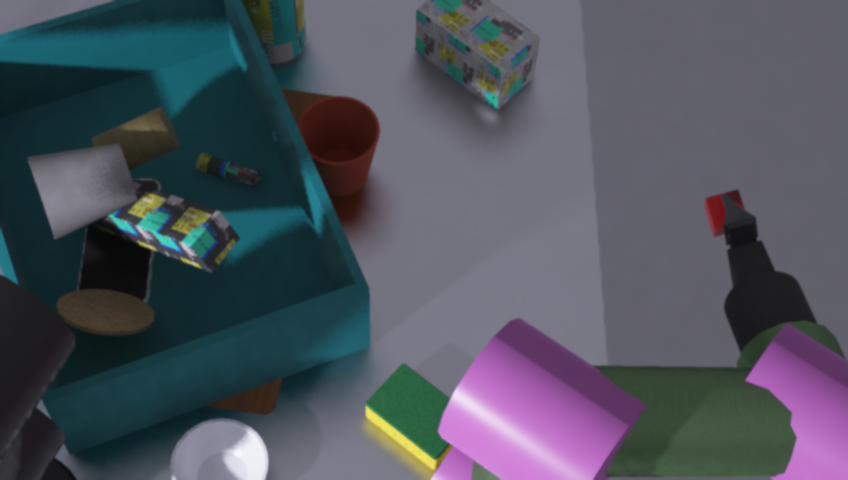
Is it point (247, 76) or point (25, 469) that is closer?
point (25, 469)

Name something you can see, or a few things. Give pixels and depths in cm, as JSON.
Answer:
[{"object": "coaster", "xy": [105, 312], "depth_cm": 136.2}]

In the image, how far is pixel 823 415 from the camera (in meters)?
1.062

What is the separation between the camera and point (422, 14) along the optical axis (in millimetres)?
1518

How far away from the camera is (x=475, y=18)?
59.67 inches

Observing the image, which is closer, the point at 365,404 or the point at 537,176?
the point at 365,404

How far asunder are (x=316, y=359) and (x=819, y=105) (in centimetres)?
151.5

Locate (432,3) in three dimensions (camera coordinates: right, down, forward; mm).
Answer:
(9, -249, 1524)

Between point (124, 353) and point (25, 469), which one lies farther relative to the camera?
point (124, 353)

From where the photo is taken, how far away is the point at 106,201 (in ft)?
4.382

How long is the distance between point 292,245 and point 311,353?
138mm

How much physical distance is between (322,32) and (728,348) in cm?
106.3

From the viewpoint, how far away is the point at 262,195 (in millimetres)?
1482

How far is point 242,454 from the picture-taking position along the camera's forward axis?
133.9 cm

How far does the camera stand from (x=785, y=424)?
3.496 ft

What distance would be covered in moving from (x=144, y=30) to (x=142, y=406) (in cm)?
41.1

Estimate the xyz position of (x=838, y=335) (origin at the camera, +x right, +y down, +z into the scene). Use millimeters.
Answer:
(682, 157, 2379)

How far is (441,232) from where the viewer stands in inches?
57.85
